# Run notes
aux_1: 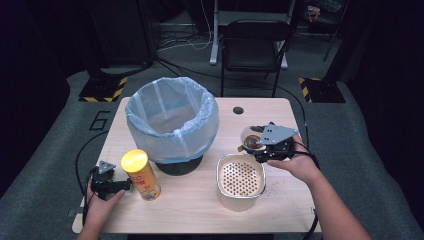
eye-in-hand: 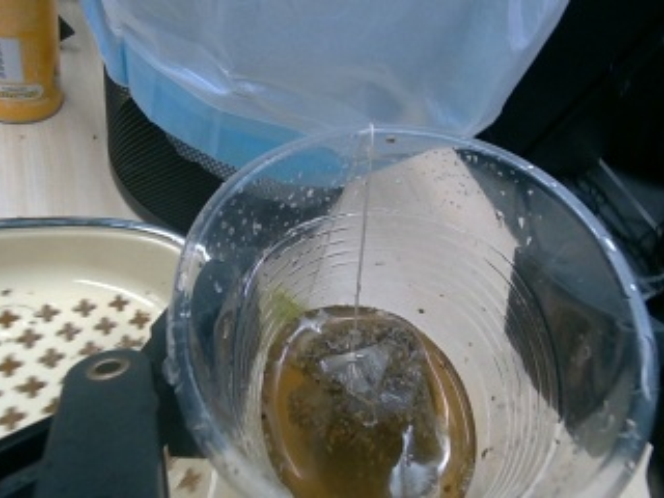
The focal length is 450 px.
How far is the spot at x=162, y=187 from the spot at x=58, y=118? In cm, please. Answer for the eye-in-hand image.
11.1 cm or so.
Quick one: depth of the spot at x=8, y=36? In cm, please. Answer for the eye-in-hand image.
It's 28.7 cm away.
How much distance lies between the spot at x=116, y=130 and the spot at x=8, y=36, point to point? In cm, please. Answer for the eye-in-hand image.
About 8.0 cm apart.
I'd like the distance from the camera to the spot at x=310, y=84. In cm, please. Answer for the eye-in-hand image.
It's roughly 18.3 cm from the lens.
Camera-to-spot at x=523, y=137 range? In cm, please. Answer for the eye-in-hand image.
Roughly 166.8 cm from the viewpoint.
